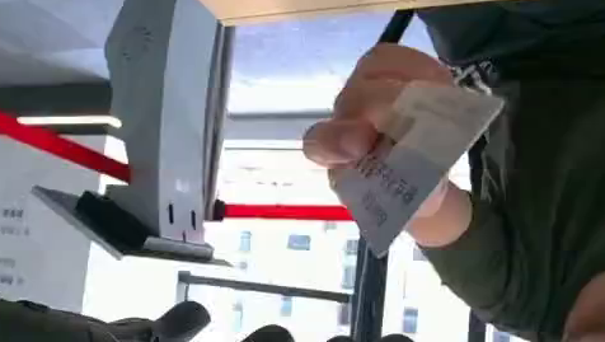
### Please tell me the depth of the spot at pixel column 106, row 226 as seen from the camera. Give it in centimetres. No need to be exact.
Around 116 centimetres.

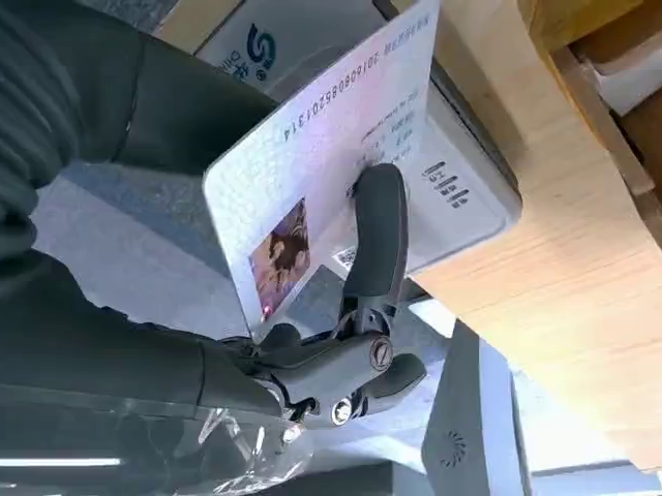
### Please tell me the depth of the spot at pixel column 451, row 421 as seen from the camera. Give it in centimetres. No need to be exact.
Around 127 centimetres.

